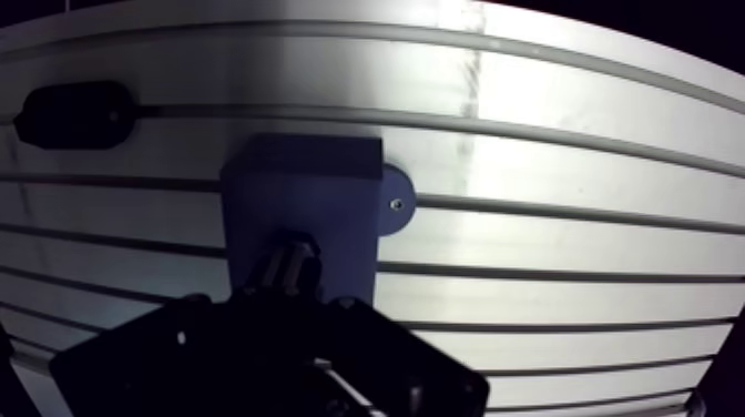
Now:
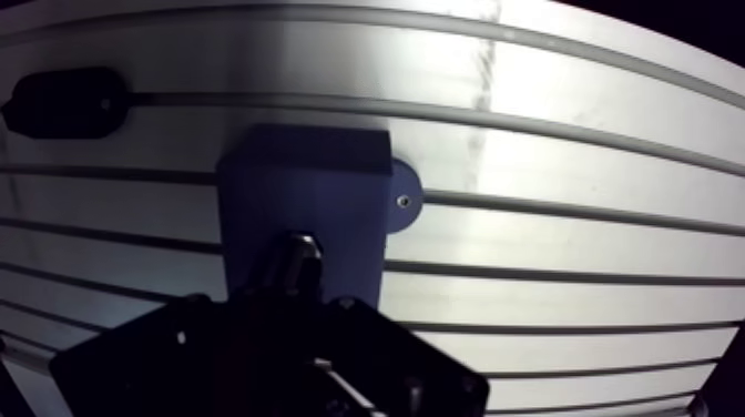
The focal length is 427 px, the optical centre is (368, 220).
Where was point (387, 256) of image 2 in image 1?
[380, 258]
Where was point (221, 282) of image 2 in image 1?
[225, 284]
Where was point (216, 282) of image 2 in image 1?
[220, 284]
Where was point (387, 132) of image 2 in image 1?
[380, 139]
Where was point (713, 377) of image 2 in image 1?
[709, 374]
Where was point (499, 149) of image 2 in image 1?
[488, 153]
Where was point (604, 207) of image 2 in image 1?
[593, 208]
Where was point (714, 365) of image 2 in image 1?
[710, 362]
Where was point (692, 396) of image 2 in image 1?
[688, 393]
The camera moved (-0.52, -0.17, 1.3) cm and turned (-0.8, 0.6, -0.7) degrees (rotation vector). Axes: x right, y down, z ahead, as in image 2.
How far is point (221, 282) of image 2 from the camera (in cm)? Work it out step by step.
Same point in image 1: (225, 284)
Lens distortion: too large to triangulate
Depth by eye ~ 28.3 cm
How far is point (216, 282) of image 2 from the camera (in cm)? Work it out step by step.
Same point in image 1: (220, 284)
Lens distortion: too large to triangulate
Depth by eye ~ 28.3 cm
